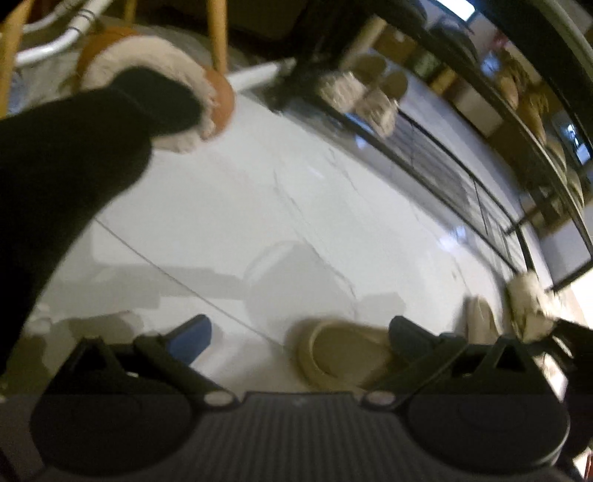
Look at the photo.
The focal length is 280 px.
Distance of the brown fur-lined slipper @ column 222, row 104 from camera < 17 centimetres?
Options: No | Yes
No
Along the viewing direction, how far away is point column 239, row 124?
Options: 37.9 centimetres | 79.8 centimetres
37.9 centimetres
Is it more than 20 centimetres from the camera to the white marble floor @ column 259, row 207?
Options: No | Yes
Yes
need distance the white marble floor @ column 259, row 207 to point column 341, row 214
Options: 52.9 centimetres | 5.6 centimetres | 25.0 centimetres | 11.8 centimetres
11.8 centimetres
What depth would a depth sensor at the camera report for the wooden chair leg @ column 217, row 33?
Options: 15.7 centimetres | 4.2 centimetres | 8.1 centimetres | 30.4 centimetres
30.4 centimetres
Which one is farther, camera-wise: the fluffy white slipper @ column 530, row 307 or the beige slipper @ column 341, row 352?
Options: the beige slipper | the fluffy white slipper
the fluffy white slipper
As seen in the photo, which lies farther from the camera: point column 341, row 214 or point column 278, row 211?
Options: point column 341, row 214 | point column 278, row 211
point column 341, row 214
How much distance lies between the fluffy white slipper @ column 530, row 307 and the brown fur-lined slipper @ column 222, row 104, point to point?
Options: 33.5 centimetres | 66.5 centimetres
66.5 centimetres
